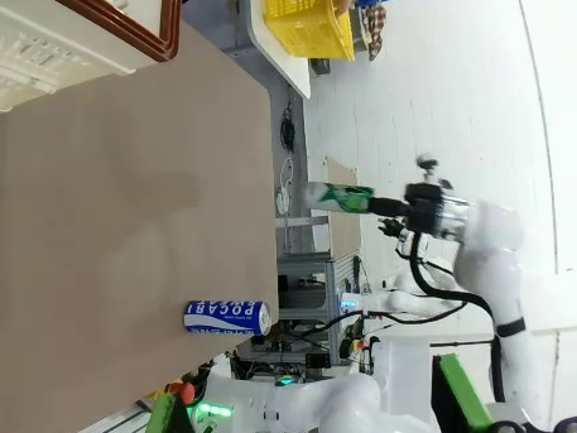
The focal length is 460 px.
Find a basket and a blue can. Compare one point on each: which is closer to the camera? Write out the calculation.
Basket: at (301, 19), depth ≈ 111.1 cm
Blue can: at (245, 317), depth ≈ 67.4 cm
Depths: 67.4 < 111.1
Answer: blue can
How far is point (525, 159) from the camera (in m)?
3.93
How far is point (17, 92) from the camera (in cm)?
33.6
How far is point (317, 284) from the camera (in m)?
3.16
